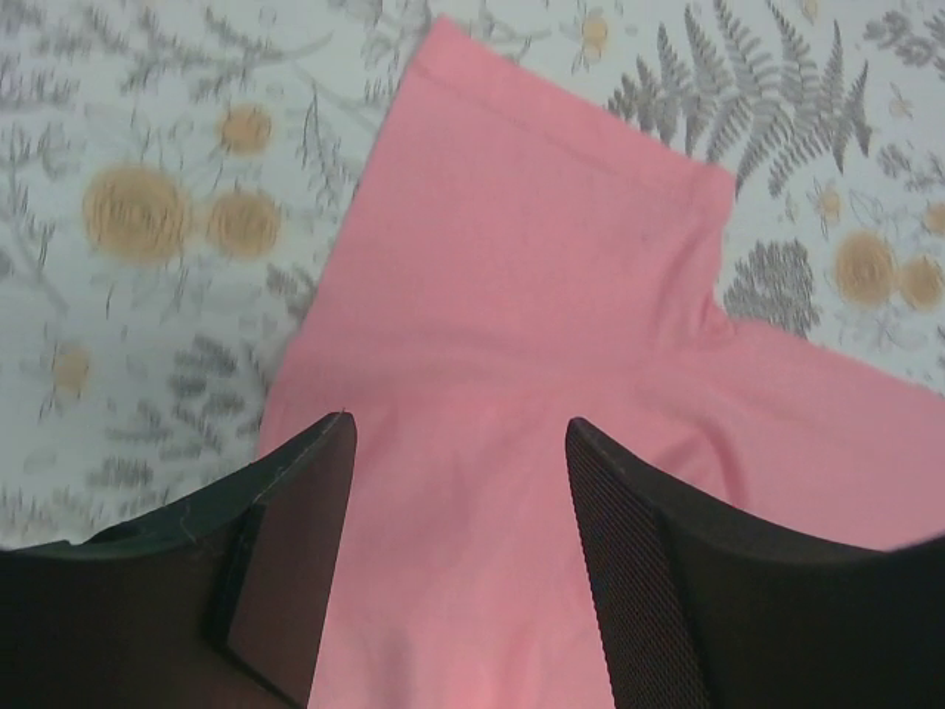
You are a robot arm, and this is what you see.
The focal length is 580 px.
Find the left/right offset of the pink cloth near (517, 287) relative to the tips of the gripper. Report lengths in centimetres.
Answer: right 2.7 centimetres
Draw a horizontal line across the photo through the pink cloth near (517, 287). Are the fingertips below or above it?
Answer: below
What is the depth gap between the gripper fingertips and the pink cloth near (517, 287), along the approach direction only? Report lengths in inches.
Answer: approx. 4.5 inches
